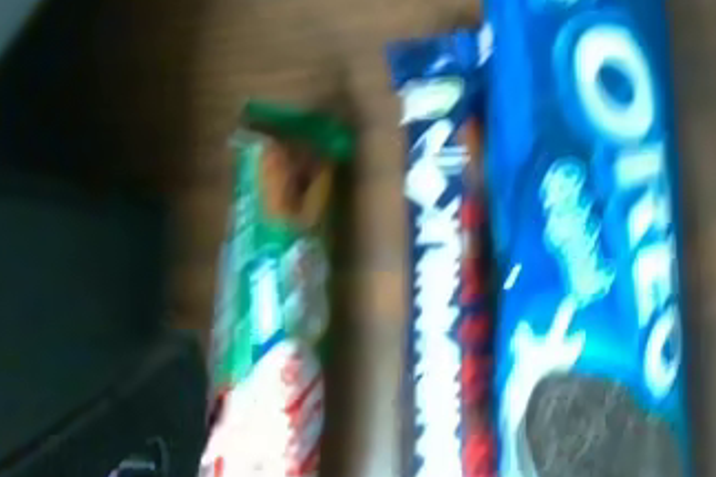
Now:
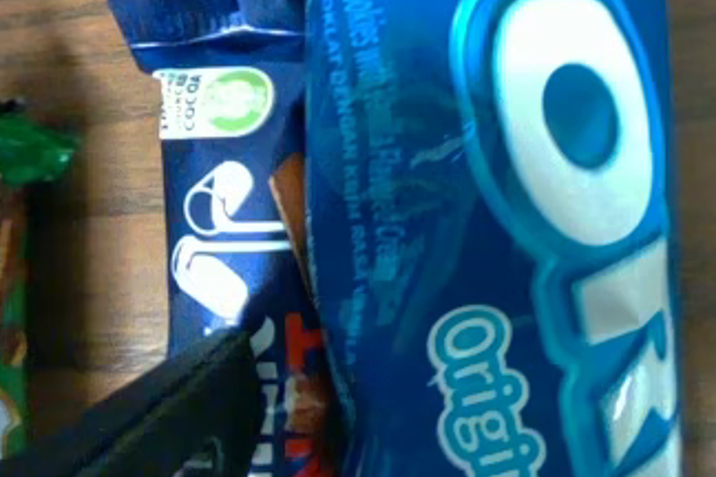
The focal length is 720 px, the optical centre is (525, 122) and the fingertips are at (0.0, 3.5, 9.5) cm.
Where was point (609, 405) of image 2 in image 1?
[632, 213]
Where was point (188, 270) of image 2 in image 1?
[415, 180]
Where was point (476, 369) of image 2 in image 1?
[568, 191]
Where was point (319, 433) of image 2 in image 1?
[479, 259]
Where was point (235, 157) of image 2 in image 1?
[441, 121]
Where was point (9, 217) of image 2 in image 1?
[330, 170]
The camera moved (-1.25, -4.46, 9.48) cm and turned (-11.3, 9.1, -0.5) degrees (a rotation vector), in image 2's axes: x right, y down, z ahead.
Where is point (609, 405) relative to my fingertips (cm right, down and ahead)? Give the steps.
Match in image 1: (632, 213)
Lens distortion: small
Without the rotation = (632, 213) rotated by (11.3, -9.1, 0.5) degrees = (516, 70)
Shift in y = 70 - 405 = -335 px
Pixels from centre = 70 - 122 = -52 px
Depth = (focal length * move down - pixels from centre * move ahead) / shift = (720 * (-4.46) - (-52) * 9.48) / (-335) = (-3211.2 - (-492.96)) / (-335) = -2718.24 / (-335) = 8.1 cm
Right of the camera = (x - centre x) * depth / focal length = (609 - 525) * 8.1 / 720 = 0.9 cm
Down from the camera = (y - centre y) * depth / focal length = (405 - 122) * 8.1 / 720 = 3.2 cm
From the fingertips = (right, down, depth) - fingertips = (0.9, 3.2, 8.1) - (0.0, 3.5, 9.5) = (0.9, -0.3, -1.4) cm
Between the fingers? yes
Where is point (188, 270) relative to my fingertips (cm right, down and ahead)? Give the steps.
Match in image 1: (415, 180)
Lens distortion: small
Without the rotation = (415, 180) rotated by (11.3, -9.1, 0.5) degrees = (293, 35)
Shift in y = 35 - 270 = -235 px
Pixels from centre = 35 - 122 = -87 px
Depth = (focal length * move down - pixels from centre * move ahead) / shift = (720 * (-4.46) - (-87) * 9.48) / (-235) = (-3211.2 - (-824.76)) / (-235) = -2386.44 / (-235) = 10.2 cm
Right of the camera = (x - centre x) * depth / focal length = (188 - 525) * 10.2 / 720 = -4.8 cm
Down from the camera = (y - centre y) * depth / focal length = (270 - 122) * 10.2 / 720 = 2.1 cm
From the fingertips = (right, down, depth) - fingertips = (-4.8, 2.1, 10.2) - (0.0, 3.5, 9.5) = (-4.8, -1.4, 0.7) cm
Between the fingers? maybe
